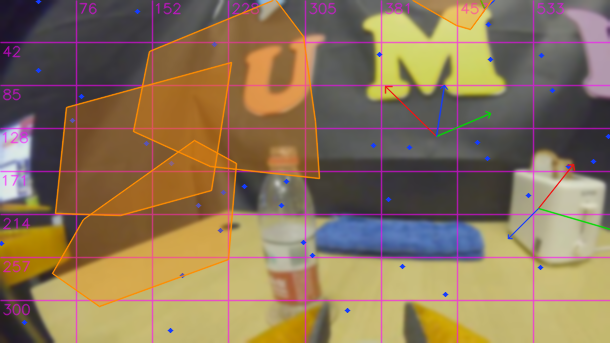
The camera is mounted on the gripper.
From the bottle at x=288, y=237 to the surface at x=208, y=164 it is 34.4 inches.
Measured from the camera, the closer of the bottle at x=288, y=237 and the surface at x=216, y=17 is the bottle at x=288, y=237.
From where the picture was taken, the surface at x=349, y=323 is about 10.4 inches away.
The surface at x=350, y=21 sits 27.7 inches from the camera.
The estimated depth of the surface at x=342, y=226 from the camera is 23.2 inches.
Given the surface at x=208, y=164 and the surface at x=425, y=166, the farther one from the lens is the surface at x=208, y=164.
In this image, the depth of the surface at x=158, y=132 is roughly 37.9 inches.
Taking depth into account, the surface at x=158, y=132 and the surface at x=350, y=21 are 33.7 inches apart.
